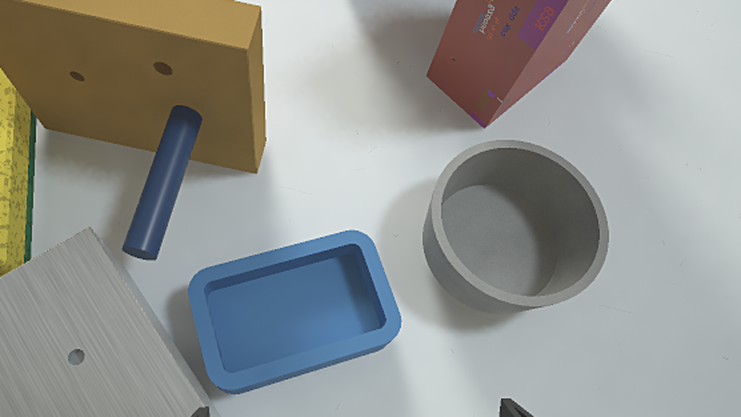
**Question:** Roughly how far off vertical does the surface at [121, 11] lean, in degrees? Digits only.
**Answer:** 90

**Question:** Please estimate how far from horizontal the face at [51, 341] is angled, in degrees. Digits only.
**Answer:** 0

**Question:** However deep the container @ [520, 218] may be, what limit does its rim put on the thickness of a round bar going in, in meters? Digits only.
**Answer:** 0.07

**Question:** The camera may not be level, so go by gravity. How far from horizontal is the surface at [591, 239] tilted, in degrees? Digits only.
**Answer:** 83

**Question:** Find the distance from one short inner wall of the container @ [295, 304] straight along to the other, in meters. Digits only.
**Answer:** 0.07

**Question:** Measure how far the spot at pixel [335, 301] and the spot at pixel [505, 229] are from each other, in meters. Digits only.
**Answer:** 0.10

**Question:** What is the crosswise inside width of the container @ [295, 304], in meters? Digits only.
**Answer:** 0.04

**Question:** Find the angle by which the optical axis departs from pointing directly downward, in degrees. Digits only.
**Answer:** 27

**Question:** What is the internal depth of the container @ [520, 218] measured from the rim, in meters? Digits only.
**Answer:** 0.03

